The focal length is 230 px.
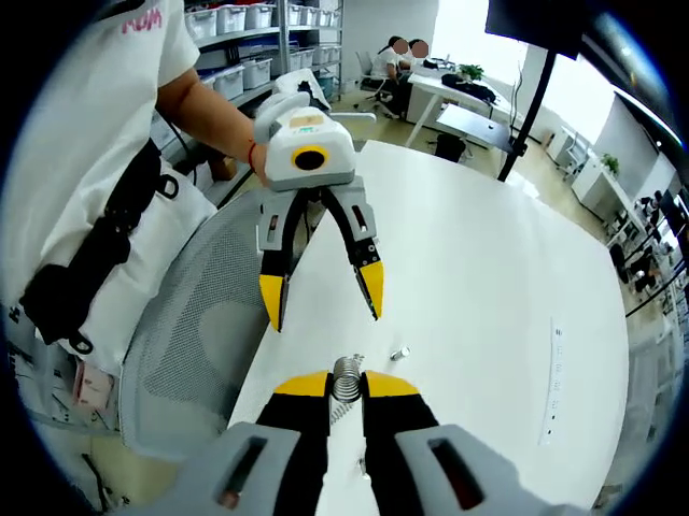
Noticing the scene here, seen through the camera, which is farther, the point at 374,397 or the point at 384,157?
the point at 384,157

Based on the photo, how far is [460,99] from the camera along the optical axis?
1.336 metres

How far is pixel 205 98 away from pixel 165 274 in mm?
261

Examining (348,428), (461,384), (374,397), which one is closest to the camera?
(374,397)

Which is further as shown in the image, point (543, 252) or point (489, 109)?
point (489, 109)

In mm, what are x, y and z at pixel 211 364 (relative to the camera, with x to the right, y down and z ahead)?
(-212, 152, 283)

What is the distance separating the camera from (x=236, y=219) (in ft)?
1.011

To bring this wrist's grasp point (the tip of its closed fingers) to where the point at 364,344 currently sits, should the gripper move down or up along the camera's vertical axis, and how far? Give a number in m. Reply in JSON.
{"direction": "down", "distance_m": 0.058}

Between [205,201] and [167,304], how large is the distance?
16.8 centimetres

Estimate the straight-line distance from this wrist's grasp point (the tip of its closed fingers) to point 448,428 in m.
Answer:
0.079

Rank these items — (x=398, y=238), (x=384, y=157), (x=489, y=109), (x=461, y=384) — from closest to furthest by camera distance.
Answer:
1. (x=461, y=384)
2. (x=398, y=238)
3. (x=384, y=157)
4. (x=489, y=109)

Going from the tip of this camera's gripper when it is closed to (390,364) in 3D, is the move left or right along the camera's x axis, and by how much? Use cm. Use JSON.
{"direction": "right", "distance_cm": 6.0}

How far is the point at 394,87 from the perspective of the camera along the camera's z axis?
2029mm

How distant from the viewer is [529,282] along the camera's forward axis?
399mm

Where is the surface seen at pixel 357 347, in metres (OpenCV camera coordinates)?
(0.015, 0.124, 0.333)

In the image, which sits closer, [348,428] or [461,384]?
[348,428]

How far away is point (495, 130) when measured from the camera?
2.129ft

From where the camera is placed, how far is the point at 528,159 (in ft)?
7.611

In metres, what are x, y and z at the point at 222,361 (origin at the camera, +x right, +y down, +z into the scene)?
(-0.200, 0.151, 0.300)

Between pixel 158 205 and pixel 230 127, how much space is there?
0.143m

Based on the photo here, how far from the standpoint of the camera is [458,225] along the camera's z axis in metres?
0.471

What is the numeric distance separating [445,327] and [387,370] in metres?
0.124

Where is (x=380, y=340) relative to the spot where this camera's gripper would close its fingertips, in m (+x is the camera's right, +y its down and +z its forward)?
(0.046, 0.052, 0.214)

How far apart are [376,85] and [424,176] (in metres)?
2.477

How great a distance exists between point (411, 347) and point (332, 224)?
0.925 feet

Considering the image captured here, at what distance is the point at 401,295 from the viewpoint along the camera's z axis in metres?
0.381

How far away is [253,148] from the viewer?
9.06 inches
